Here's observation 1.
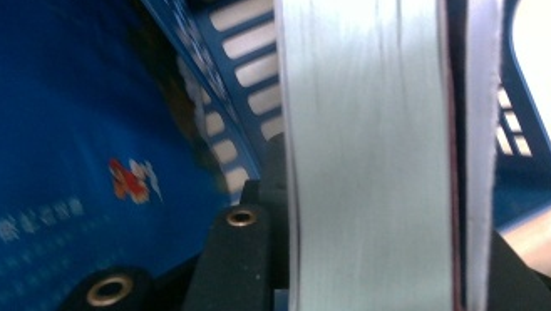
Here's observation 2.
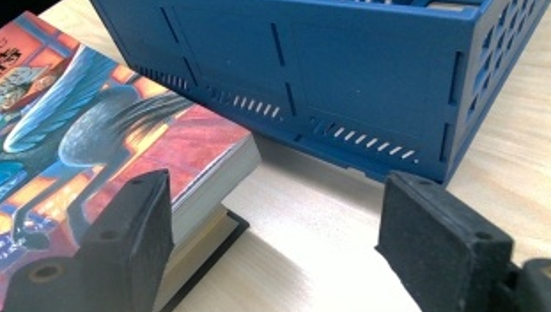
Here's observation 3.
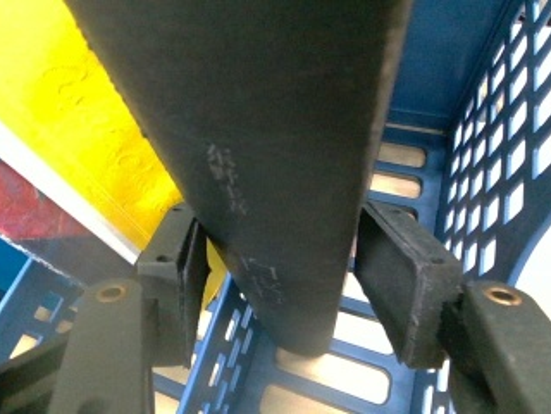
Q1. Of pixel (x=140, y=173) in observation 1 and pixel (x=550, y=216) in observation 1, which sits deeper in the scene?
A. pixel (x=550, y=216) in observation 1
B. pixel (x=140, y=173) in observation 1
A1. A

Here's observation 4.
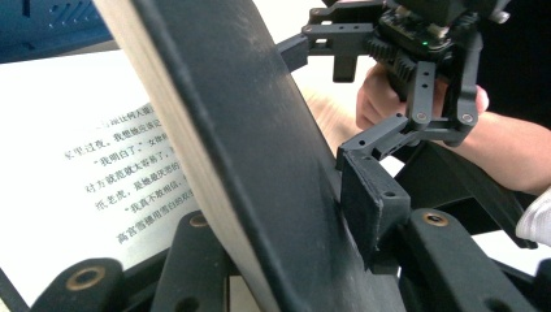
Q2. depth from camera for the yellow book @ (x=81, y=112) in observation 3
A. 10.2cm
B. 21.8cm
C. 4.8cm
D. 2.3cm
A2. A

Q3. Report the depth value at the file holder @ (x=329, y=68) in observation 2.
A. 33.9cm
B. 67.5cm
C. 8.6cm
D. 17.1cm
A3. D

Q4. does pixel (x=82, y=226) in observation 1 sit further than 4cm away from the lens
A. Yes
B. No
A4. A

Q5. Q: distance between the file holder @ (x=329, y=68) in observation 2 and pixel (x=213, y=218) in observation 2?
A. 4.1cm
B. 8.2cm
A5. B

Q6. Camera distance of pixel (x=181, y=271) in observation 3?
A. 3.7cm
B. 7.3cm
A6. B

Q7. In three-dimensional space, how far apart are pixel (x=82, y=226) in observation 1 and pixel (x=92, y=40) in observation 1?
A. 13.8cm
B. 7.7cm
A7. B

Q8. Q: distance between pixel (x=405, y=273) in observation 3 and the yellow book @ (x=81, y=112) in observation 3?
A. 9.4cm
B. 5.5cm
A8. A

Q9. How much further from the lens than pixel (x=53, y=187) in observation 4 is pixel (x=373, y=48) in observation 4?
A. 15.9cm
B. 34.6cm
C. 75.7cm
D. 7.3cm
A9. D

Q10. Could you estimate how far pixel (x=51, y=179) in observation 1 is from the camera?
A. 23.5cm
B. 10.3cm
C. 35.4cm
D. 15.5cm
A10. B

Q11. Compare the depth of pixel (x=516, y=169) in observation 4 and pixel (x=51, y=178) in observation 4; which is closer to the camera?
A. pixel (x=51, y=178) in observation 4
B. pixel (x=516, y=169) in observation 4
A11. A

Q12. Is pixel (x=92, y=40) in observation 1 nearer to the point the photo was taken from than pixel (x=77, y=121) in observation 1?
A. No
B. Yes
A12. A

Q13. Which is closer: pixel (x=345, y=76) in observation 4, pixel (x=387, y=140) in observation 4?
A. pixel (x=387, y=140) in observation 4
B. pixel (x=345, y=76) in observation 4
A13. A

